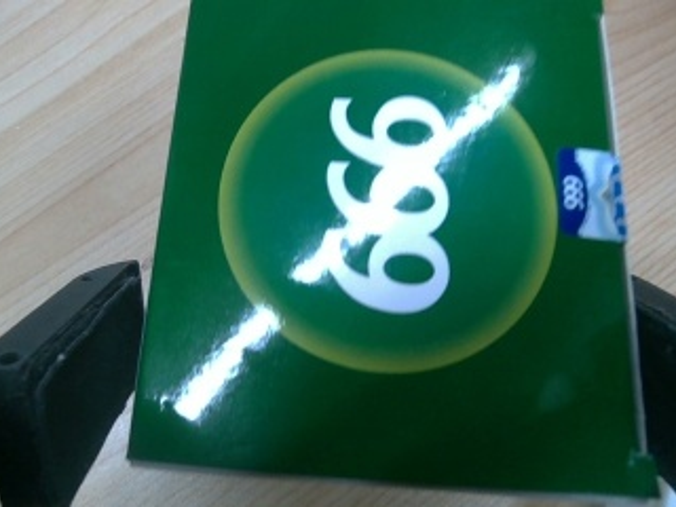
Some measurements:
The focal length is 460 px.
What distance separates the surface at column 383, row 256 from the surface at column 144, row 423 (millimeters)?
About 47 mm.
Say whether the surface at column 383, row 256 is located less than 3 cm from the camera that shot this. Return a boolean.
false
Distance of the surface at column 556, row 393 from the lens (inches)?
About 2.9 in.
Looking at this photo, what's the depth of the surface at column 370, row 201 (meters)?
0.071 m from the camera.
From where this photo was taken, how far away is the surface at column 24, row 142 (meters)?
0.155 m, roughly.
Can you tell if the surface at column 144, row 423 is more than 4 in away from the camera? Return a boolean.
false
